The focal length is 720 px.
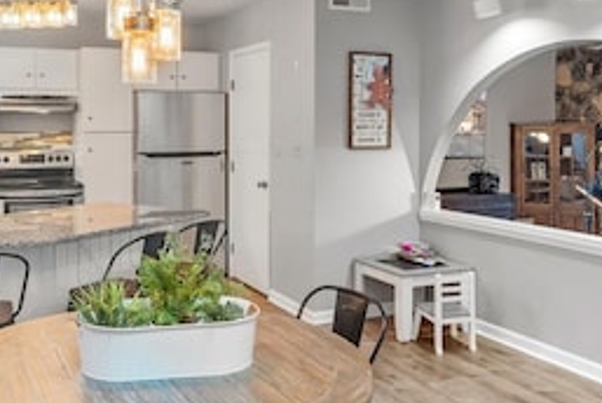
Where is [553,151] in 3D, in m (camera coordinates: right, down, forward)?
(2.33, -0.51, 6.92)

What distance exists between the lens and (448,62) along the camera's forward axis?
514 centimetres

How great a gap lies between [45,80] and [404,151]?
3242mm

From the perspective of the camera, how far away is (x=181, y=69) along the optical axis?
658 centimetres

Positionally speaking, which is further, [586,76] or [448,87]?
[586,76]

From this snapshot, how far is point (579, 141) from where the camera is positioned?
680 centimetres

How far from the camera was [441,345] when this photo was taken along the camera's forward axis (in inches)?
188

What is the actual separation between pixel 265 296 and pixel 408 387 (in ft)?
6.58

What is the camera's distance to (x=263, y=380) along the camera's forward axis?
1989 millimetres

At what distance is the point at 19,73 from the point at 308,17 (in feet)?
9.12

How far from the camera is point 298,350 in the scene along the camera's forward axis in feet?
7.41

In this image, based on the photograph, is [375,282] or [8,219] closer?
[8,219]

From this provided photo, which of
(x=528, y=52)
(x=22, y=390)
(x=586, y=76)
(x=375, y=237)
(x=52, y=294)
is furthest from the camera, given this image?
(x=586, y=76)

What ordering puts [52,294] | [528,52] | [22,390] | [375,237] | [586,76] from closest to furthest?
[22,390] → [52,294] → [528,52] → [375,237] → [586,76]

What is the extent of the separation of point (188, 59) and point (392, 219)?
8.27 feet

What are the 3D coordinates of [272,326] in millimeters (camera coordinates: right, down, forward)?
(-102, 404, 2494)

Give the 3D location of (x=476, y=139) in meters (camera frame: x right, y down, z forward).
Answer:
(1.65, -0.62, 6.98)

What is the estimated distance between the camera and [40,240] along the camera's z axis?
10.6 ft

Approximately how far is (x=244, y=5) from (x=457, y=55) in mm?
1979

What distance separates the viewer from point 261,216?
6.02 metres

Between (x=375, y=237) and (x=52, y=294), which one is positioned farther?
(x=375, y=237)

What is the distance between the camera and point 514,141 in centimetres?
709

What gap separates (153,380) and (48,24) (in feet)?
9.82
